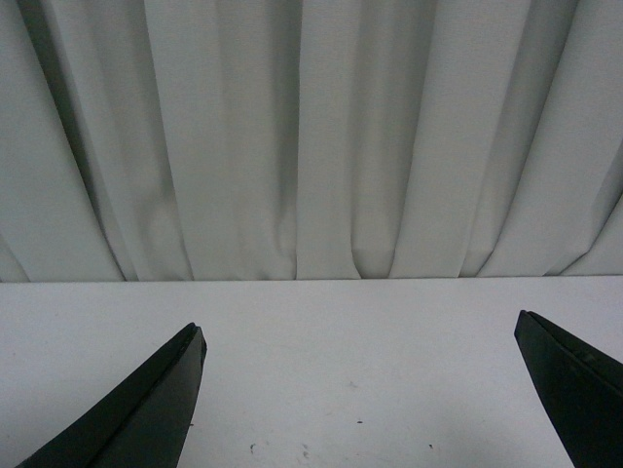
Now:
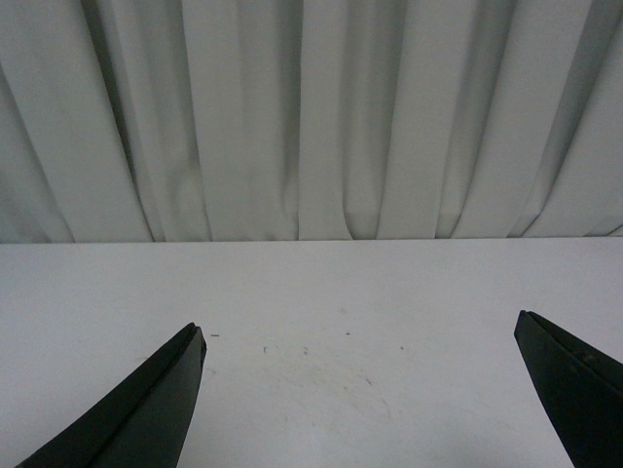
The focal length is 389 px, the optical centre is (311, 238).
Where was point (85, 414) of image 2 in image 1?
on the gripper
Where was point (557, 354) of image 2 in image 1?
on the gripper
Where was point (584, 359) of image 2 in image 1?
on the gripper
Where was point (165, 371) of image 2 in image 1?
on the gripper
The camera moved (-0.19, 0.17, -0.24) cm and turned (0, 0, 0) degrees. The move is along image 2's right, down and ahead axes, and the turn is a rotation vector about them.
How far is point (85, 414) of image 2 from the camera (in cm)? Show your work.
Same point in image 1: it moves with the camera, so can't triangulate
Estimated depth ≈ 6.7 cm
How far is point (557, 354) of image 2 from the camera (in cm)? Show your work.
Same point in image 1: it moves with the camera, so can't triangulate
Estimated depth ≈ 8.4 cm
